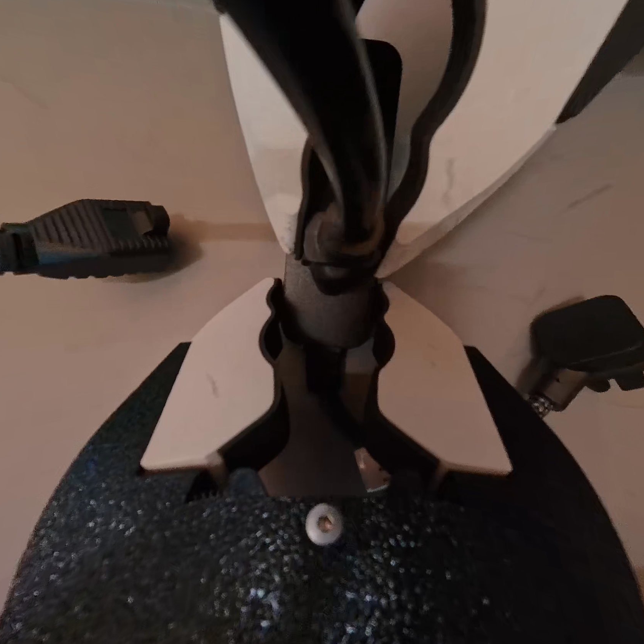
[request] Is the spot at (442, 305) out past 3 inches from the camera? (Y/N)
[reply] Y
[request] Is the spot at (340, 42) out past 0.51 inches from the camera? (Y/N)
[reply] Y
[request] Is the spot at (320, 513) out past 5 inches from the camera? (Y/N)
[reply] N
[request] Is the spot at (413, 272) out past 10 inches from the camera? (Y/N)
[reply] N
